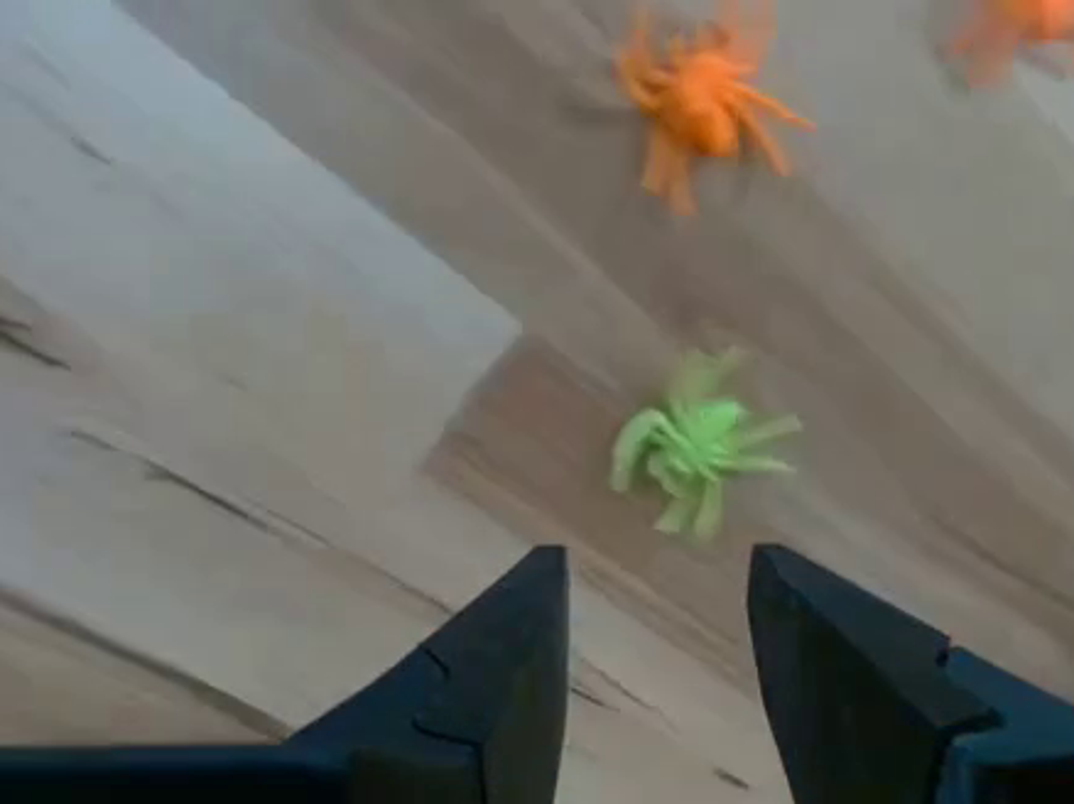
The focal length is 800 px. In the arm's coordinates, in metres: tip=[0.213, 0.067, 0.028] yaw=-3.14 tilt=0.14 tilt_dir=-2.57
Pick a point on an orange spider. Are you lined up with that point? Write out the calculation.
Orange spider: pixel (687, 94)
Where the gripper would land: (622, 474)
Offset right in the picture ≈ 0.010 m
Offset up in the picture ≈ 0.067 m
Picture right, in the arm's axes = (cos(yaw), sin(yaw)) = (cos(-3.14), sin(-3.14)) = (-1.000, -0.002)
Picture up, in the arm's axes = (-sin(yaw), cos(yaw)) = (0.002, -1.000)
Move = offset right * picture right + offset up * picture up = 0.010 * (-1.000, -0.002) + 0.067 * (0.002, -1.000) = (-0.010, -0.067) m
Target = tip + move = (0.213, 0.067) + (-0.010, -0.067) = (0.203, 0.000) m
Distance to move = sqrt((-0.010)^2 + (-0.067)^2) = 0.068 m
Lined up (within 0.02 m)? 0.068 >= 0.02, so no
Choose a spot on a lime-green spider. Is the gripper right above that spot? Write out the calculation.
Lime-green spider: pixel (687, 439)
Where the gripper would land: (622, 474)
Offset right in the picture ≈ 0.013 m
Offset up in the picture ≈ 0.006 m
Picture right, in the arm's axes = (cos(yaw), sin(yaw)) = (cos(-3.14), sin(-3.14)) = (-1.000, -0.002)
Picture up, in the arm's axes = (-sin(yaw), cos(yaw)) = (0.002, -1.000)
Move = offset right * picture right + offset up * picture up = 0.013 * (-1.000, -0.002) + 0.006 * (0.002, -1.000) = (-0.013, -0.006) m
Target = tip + move = (0.213, 0.067) + (-0.013, -0.006) = (0.200, 0.061) m
Distance to move = sqrt((-0.013)^2 + (-0.006)^2) = 0.014 m
Lined up (within 0.02 m)? 0.014 < 0.02, so yes
